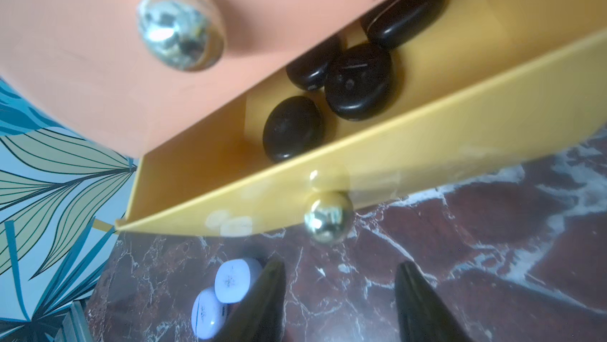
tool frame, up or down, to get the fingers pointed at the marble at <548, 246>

down

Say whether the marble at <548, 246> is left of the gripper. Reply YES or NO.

NO

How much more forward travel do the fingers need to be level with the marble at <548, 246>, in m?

about 0.059 m

